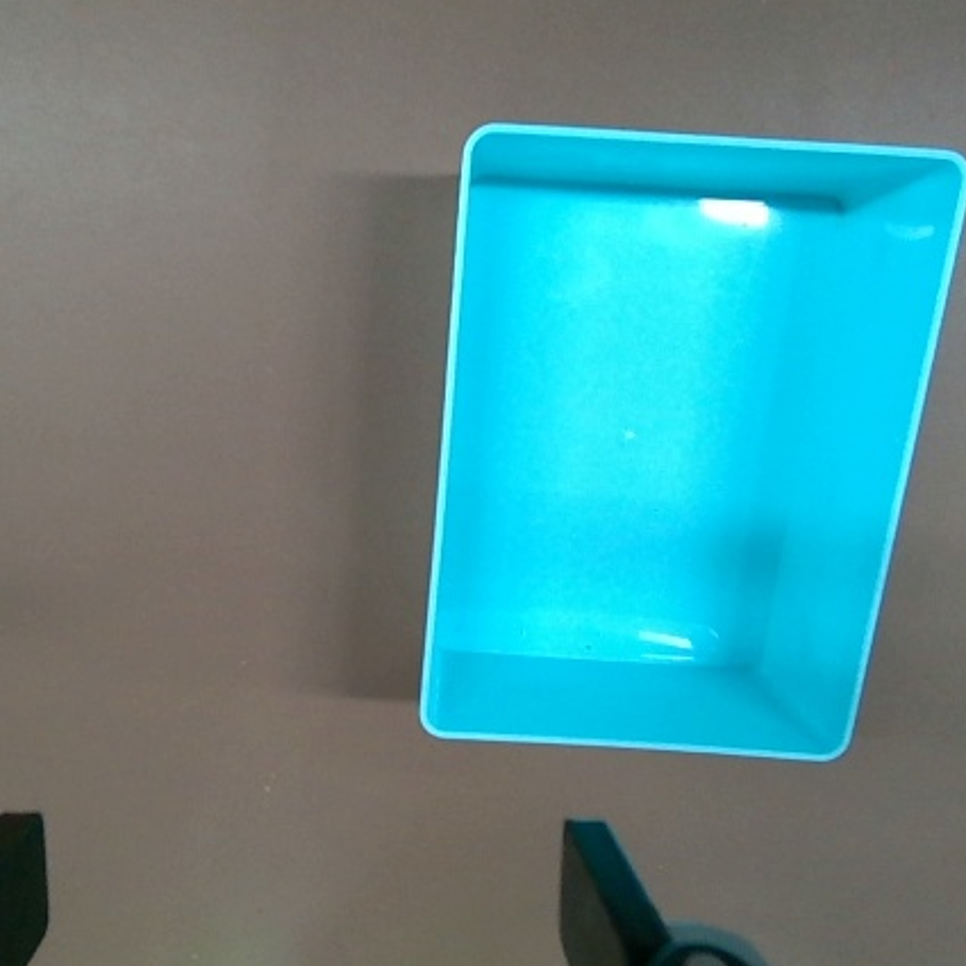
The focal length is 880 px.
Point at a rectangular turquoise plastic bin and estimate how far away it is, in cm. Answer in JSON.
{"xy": [694, 328], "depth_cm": 52.7}
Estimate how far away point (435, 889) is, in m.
0.632
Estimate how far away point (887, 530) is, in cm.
43.6
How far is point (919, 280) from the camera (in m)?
0.422
